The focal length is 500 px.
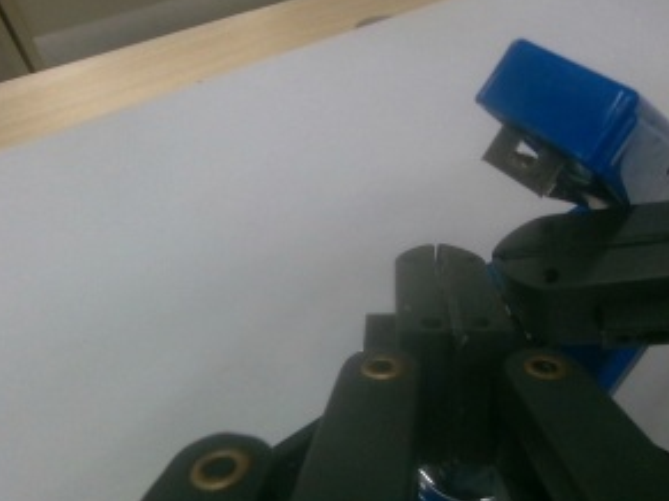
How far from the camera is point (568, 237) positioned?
91 mm

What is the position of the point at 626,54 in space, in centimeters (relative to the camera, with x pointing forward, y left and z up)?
(28.3, -17.6, 11.9)

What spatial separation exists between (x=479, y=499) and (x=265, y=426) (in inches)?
2.48

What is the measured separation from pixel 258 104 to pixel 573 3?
0.784ft

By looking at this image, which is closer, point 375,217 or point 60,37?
point 375,217

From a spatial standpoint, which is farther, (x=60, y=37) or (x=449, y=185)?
(x=60, y=37)

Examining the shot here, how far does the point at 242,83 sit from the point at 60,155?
90 mm

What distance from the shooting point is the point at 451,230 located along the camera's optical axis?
19.0cm

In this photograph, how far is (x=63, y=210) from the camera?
7.95 inches

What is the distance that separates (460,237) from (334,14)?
9.82 inches

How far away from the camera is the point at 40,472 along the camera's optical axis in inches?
5.38

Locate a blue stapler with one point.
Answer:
(575, 120)

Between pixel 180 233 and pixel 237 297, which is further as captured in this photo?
pixel 180 233

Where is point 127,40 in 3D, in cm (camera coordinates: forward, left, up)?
(132.6, 51.8, 53.3)

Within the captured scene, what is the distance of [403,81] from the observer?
0.861ft

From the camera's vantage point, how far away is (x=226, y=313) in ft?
0.552

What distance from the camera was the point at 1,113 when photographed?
0.285m

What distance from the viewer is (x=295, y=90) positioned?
0.842 ft
